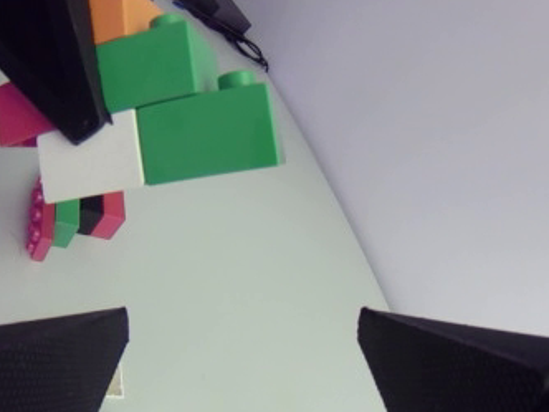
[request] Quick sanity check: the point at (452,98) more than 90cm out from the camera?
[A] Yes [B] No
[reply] B
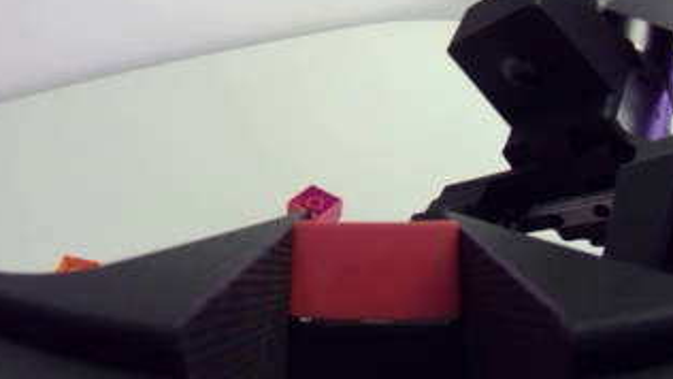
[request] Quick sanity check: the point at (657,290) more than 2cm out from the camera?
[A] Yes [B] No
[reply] A
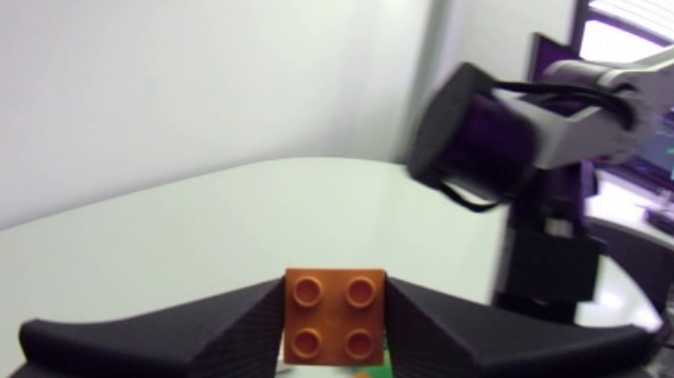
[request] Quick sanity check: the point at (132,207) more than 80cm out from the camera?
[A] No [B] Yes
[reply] A
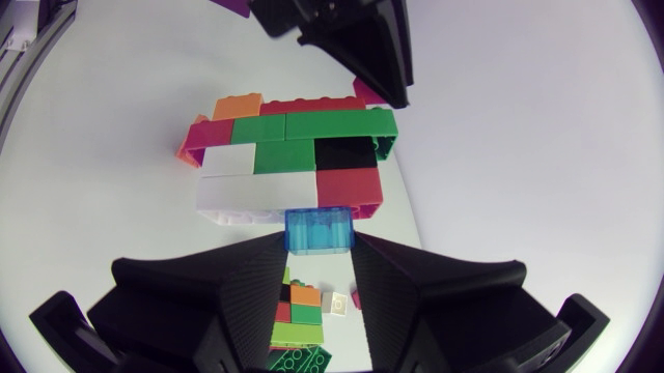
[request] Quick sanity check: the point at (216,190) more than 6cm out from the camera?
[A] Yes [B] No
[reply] A
